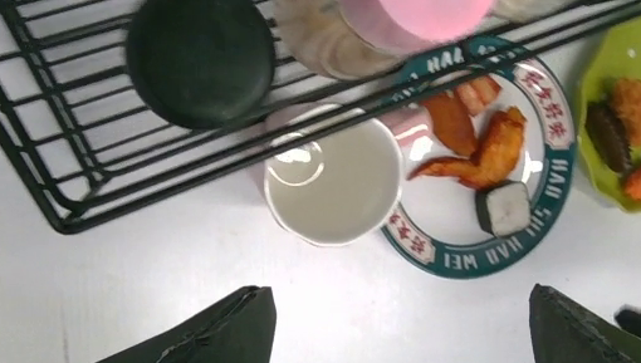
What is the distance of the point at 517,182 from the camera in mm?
444

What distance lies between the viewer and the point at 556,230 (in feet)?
1.625

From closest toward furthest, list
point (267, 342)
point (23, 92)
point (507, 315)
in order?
point (267, 342), point (23, 92), point (507, 315)

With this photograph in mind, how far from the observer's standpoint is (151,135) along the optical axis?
0.396 meters

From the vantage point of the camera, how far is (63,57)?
0.376 metres

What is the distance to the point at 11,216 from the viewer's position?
0.383 metres

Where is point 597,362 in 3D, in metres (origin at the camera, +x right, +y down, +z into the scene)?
(0.049, 0.032, 0.088)

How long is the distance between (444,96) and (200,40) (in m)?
0.298

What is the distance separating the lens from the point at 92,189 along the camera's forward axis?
0.387 meters

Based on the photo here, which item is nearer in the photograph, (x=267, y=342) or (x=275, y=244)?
(x=267, y=342)

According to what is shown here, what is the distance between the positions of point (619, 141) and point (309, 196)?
30.4 cm

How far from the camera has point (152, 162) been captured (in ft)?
1.290

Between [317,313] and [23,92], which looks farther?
[317,313]

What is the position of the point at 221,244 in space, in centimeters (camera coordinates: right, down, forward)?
(-7.1, 4.7, 41.8)

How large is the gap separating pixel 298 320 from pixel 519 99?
0.864 ft

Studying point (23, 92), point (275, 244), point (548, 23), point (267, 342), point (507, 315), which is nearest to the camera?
point (267, 342)

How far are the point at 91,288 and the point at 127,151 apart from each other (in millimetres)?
99

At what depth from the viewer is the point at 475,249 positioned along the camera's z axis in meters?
0.461

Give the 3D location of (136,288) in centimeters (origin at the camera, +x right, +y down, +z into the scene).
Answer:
(-13.0, 7.7, 40.8)

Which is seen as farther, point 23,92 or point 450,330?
point 450,330

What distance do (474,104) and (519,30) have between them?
0.263ft

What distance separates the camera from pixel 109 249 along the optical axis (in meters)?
0.400

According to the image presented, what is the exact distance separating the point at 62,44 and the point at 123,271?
153mm
